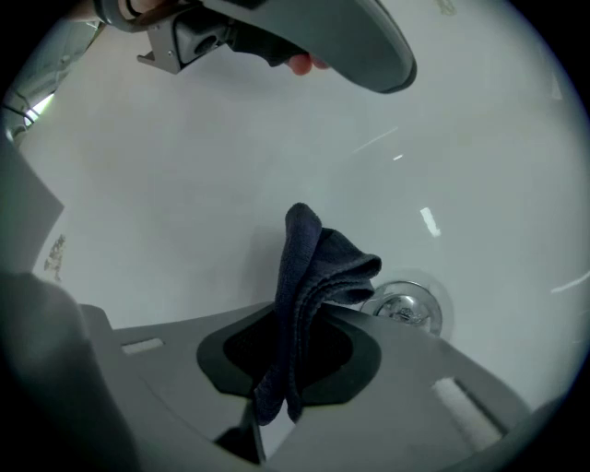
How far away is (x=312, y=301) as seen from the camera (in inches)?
3.24

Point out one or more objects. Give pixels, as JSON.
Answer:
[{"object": "chrome drain", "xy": [403, 307]}, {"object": "dark blue cloth", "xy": [318, 263]}]

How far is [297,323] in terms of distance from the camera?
7.6cm

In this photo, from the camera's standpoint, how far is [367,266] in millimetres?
95
